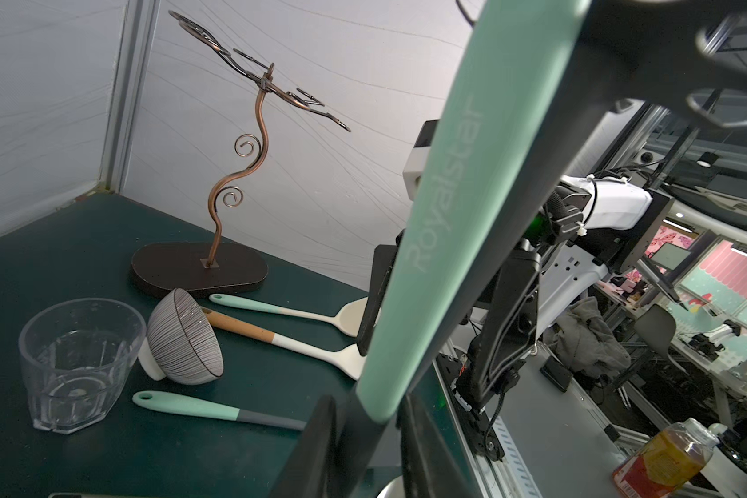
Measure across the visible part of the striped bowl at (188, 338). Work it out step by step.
Physical size ≈ 9.2 cm
Edges: (157, 305), (195, 385)
Apparent size = sqrt((195 - 157)^2 + (385 - 305)^2) = 89 px
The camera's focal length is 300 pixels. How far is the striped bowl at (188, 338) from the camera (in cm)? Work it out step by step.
Distance from the camera = focal length * physical size / apparent size = 300 * 9.2 / 89 = 31.0 cm
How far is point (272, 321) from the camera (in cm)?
50.0
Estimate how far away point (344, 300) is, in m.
0.653
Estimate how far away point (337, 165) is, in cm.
64.7
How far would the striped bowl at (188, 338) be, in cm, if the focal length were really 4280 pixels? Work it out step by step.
Distance from the camera = focal length * physical size / apparent size = 4280 * 9.2 / 89 = 442.4 cm
